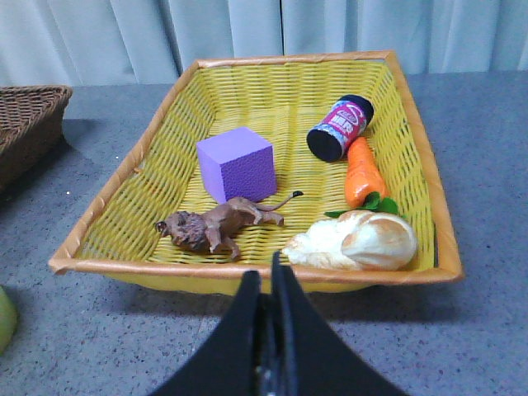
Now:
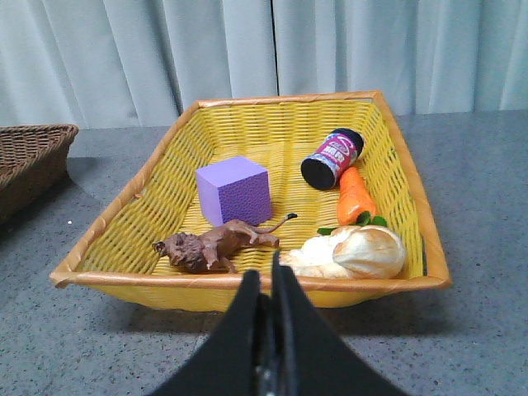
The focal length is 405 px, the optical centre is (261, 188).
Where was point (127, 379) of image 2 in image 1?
[131, 362]
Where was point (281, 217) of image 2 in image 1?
[286, 192]
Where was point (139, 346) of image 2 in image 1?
[142, 329]
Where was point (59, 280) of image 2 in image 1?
[58, 267]
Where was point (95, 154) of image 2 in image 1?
[91, 116]
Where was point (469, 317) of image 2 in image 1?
[477, 303]
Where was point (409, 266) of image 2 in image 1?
[419, 254]
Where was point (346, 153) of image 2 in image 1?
[355, 123]
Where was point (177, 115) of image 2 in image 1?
[175, 71]
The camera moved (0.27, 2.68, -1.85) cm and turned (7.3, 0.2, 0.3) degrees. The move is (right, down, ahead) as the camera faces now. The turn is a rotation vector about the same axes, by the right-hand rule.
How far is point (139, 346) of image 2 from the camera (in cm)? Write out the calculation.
Match in image 1: (142, 329)
Lens distortion: small
Without the rotation = (142, 329) rotated by (-7.3, -0.2, -0.3) degrees = (135, 391)
Shift in y = 391 - 346 = 45 px
Pixels from centre = 391 - 188 = 203 px
Depth = (focal length * move down - pixels from centre * move ahead) / shift = (405 * 2.68 - 203 * (-1.85)) / 45 = (1085.4 - (-375.55)) / 45 = 1460.95 / 45 = 32.5 cm
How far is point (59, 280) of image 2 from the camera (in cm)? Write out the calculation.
Match in image 1: (58, 267)
Lens distortion: small
Without the rotation = (58, 267) rotated by (-7.3, -0.2, -0.3) degrees = (50, 324)
Shift in y = 324 - 280 = 44 px
Pixels from centre = 324 - 188 = 136 px
Depth = (focal length * move down - pixels from centre * move ahead) / shift = (405 * 2.68 - 136 * (-1.85)) / 44 = (1085.4 - (-251.6)) / 44 = 1337 / 44 = 30.4 cm
